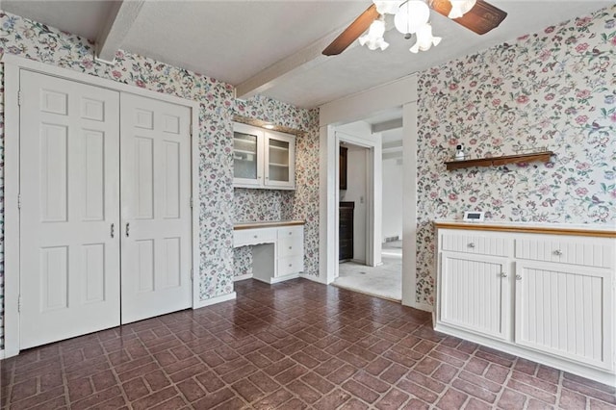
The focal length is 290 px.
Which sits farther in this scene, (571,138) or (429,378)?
(571,138)

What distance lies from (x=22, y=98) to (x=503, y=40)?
3.92 meters

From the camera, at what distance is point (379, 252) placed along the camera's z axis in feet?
17.5

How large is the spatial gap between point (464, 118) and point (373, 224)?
106 inches

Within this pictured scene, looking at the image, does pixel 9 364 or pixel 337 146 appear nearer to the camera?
pixel 9 364

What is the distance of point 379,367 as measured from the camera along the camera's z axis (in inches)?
80.7

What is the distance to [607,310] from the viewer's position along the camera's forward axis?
186 centimetres

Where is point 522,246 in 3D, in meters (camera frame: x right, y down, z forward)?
(1.59, 0.31, 2.18)

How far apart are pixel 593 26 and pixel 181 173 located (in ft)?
12.1

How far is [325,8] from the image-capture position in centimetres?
206

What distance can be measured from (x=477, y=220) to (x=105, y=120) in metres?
3.44

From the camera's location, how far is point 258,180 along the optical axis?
4.18 meters

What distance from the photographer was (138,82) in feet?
9.18

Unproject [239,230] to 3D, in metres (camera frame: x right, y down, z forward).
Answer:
(-0.87, 0.32, 3.72)

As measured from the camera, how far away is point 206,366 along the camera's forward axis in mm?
2066

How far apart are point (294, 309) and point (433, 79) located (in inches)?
111

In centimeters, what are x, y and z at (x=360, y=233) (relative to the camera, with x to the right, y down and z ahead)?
(98, 53, 553)

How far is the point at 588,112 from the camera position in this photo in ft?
7.24

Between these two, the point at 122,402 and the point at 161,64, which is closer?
the point at 122,402

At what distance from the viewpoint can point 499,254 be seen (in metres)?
2.29

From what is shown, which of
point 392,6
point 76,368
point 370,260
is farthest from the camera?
point 370,260

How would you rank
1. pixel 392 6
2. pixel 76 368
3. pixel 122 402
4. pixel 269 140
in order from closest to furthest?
pixel 392 6 → pixel 122 402 → pixel 76 368 → pixel 269 140

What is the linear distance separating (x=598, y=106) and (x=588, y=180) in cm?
54
